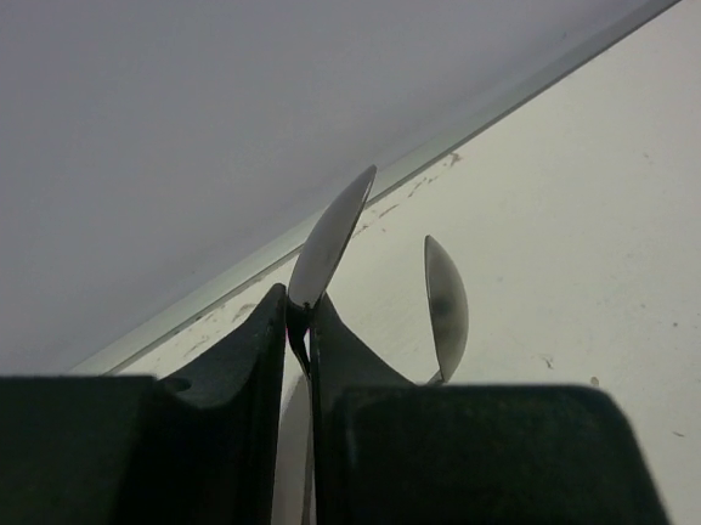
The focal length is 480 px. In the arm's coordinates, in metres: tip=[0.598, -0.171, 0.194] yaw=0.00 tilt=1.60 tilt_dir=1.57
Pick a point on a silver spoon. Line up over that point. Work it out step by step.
Silver spoon: at (448, 308)
Going straight down, the gripper lands at: (352, 483)
Gap right in the image: about 0.075 m
Gap up in the image: about 0.109 m
Image right, in the arm's axes = (cos(yaw), sin(yaw)) = (cos(0.00), sin(0.00)) = (1.000, 0.000)
Image up, in the arm's axes = (-sin(yaw), cos(yaw)) = (0.000, 1.000)
Move = gap right * image right + gap up * image up = 0.075 * (1.000, 0.000) + 0.109 * (0.000, 1.000) = (0.075, 0.109) m
New position = tip + move = (0.598, -0.171) + (0.075, 0.109) = (0.673, -0.062) m
Length of the move = sqrt(0.075^2 + 0.109^2) = 0.132 m
Lined up already (within 0.02 m)? 0.132 >= 0.02, so no
